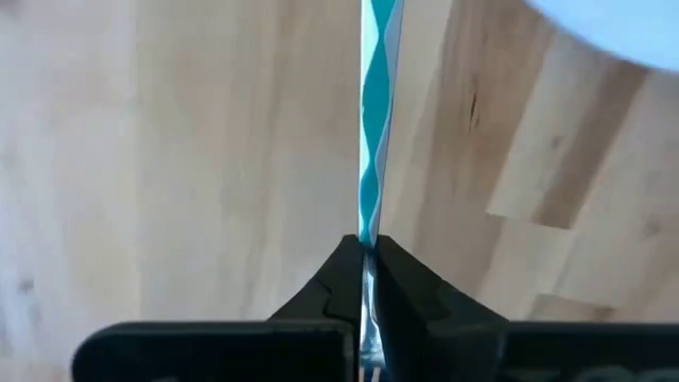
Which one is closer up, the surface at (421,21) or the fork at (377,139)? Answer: The fork at (377,139)
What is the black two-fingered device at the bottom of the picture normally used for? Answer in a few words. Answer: Gripping and holding objects
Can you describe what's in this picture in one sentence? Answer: A black gripper holds a slim utensil with a wavy teal-and-white handle above a light wooden surface, with part of a whitish round object in the top right corner.
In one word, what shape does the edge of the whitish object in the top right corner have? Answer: Curved
